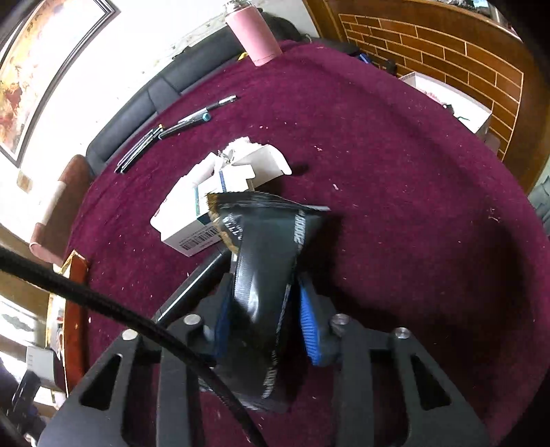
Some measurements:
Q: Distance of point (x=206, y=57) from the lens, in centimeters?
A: Roughly 98 cm
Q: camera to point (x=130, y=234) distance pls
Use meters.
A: Roughly 0.26 m
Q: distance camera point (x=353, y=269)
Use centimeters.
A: Roughly 11 cm
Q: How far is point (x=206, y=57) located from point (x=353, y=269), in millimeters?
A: Roughly 1441 mm
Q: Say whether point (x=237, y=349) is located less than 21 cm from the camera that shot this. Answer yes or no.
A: Yes
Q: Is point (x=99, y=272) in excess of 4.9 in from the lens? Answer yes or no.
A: Yes
